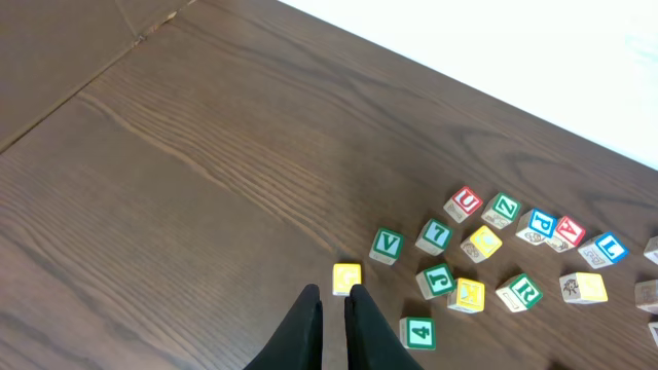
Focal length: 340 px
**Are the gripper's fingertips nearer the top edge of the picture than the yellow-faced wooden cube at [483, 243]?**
no

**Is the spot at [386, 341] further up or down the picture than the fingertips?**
down

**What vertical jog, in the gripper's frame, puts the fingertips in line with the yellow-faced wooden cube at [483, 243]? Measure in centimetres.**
down 16.3

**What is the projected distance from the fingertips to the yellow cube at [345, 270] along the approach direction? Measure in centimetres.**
22.2

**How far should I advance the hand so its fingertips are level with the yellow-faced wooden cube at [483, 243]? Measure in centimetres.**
25.5

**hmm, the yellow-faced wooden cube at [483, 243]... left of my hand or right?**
right

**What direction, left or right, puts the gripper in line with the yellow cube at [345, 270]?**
right

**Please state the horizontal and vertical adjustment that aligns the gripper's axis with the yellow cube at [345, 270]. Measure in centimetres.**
right 1.7; down 17.7

